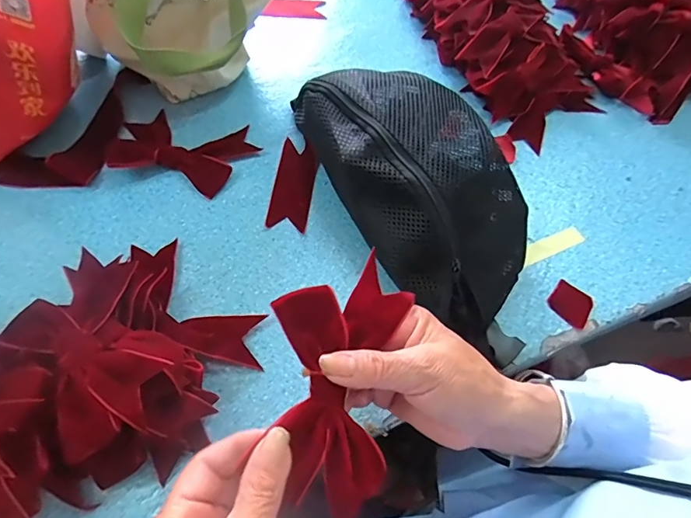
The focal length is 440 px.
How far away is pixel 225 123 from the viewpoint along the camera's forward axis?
46.6 centimetres

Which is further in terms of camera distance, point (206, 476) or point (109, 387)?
point (109, 387)

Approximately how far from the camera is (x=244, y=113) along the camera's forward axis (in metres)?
0.475

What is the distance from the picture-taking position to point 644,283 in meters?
0.404

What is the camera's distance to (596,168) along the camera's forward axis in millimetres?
469

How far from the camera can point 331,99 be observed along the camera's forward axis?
1.276 ft

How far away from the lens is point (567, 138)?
0.482 m

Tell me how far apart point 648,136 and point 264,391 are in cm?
48.4

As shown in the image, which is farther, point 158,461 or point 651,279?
point 651,279

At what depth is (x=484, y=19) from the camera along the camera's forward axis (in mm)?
495

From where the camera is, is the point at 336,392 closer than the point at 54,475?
Yes

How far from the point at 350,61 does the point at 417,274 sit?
0.311 meters

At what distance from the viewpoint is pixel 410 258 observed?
1.136 ft

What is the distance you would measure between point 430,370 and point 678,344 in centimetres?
119.3

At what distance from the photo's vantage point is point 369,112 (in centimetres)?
36.9

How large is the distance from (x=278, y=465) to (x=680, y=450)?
0.254m

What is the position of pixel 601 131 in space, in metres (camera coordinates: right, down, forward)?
(0.279, -0.140, 0.493)

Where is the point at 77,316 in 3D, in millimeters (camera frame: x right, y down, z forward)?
(-187, 40, 296)

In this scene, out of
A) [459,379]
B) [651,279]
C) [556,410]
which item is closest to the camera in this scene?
[459,379]

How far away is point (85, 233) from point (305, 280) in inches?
8.08

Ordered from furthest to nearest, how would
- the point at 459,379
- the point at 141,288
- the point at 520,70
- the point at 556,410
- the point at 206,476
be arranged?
the point at 520,70, the point at 141,288, the point at 556,410, the point at 459,379, the point at 206,476

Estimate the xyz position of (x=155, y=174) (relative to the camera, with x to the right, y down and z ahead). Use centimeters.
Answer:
(-19.0, -8.4, 42.8)

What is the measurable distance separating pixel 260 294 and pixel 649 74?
0.505 meters
